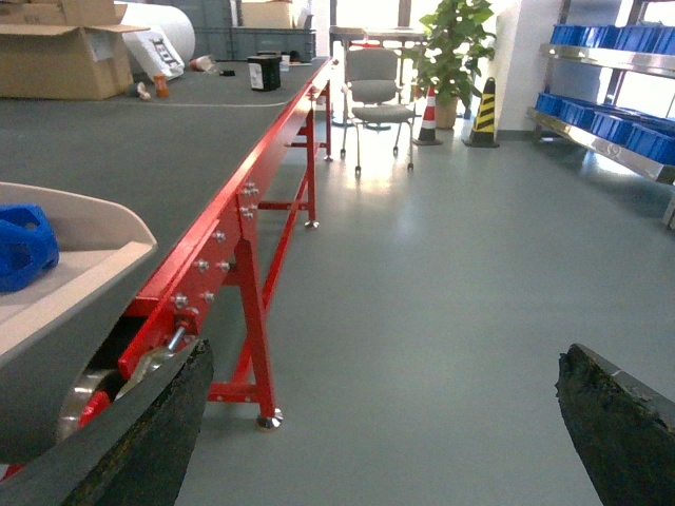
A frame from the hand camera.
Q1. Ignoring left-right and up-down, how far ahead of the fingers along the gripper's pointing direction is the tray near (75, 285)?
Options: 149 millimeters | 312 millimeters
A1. 149 millimeters

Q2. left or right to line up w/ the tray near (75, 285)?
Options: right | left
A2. left

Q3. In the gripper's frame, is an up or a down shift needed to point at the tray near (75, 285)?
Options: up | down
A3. down

